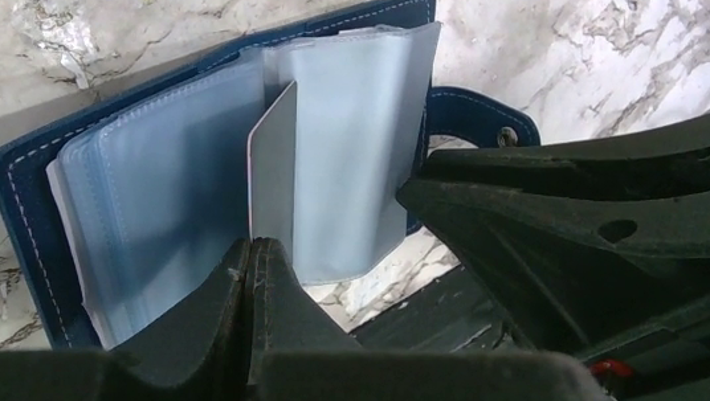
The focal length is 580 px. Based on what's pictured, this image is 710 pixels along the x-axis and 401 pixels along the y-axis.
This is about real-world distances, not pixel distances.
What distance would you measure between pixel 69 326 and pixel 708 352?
0.17 metres

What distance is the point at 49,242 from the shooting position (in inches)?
4.85

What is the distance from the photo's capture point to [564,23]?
0.29 m

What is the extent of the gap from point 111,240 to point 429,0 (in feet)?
0.45

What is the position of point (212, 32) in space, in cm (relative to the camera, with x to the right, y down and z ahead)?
(-4.0, -4.7, 15.5)

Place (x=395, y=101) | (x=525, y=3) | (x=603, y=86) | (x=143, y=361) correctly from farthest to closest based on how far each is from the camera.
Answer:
(x=603, y=86), (x=525, y=3), (x=395, y=101), (x=143, y=361)

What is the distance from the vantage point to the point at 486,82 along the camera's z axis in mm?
263

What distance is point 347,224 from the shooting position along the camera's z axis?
0.21 metres

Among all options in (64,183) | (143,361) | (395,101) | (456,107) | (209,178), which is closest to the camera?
(143,361)

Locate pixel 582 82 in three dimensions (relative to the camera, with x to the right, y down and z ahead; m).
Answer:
(0.123, -0.065, 0.330)

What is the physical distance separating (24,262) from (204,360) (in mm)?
75

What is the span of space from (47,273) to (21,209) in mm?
18

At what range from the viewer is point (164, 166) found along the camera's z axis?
13.6cm

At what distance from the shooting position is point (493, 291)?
210 mm

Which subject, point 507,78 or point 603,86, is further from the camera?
point 603,86

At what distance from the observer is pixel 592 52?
1.065 ft

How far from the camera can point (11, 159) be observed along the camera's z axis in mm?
111

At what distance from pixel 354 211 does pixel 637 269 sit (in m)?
0.09

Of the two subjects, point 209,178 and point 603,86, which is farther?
point 603,86

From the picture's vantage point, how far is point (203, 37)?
15.3 centimetres

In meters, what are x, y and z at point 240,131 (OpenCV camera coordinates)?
(-0.032, -0.019, 0.156)

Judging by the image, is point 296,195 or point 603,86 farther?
point 603,86

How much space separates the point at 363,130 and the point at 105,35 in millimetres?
85
